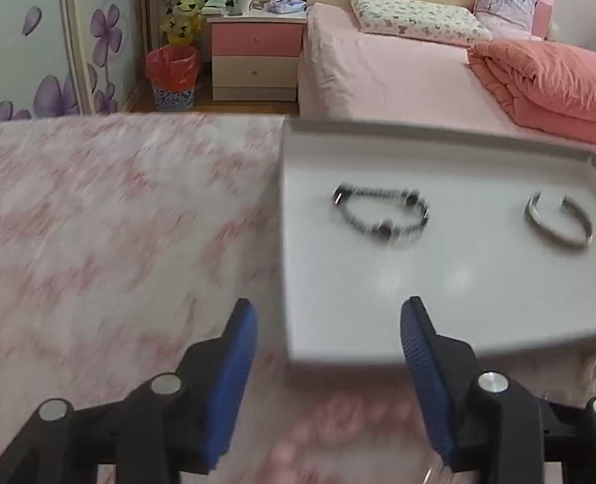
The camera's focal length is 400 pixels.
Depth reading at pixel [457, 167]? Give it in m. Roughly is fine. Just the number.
0.33
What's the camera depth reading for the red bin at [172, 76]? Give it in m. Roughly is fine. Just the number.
1.66
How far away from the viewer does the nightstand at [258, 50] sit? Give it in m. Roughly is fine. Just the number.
1.72
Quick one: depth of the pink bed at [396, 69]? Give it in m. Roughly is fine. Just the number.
1.27
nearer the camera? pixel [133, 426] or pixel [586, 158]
pixel [133, 426]
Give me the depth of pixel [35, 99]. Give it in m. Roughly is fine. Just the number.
0.99
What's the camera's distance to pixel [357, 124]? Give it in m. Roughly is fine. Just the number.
0.31
